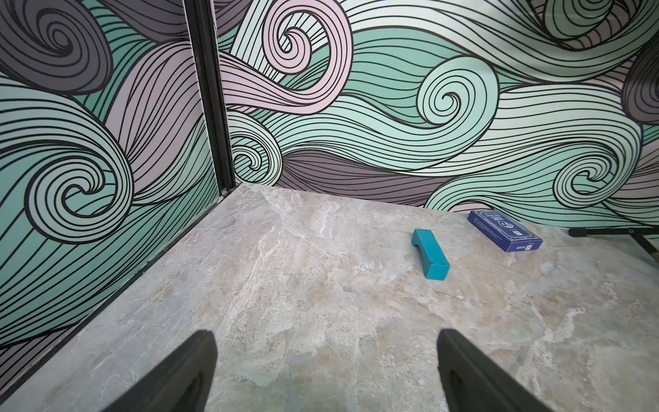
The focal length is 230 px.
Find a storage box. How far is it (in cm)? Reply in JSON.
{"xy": [513, 238], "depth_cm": 35.9}
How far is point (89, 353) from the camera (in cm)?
20.8
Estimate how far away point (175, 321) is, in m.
0.24
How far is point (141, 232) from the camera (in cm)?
34.3
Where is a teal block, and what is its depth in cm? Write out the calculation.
Position in the image: (436, 263)
Edges: (420, 229), (441, 280)
Apparent size = √((441 − 420)² + (280 − 229)²) = 55 px
Real size ≈ 7.5 cm
Distance = focal length × real size ÷ apparent size = 230 × 7.5 ÷ 55 = 31.4 cm
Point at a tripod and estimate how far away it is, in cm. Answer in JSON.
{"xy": [577, 232], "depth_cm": 40.5}
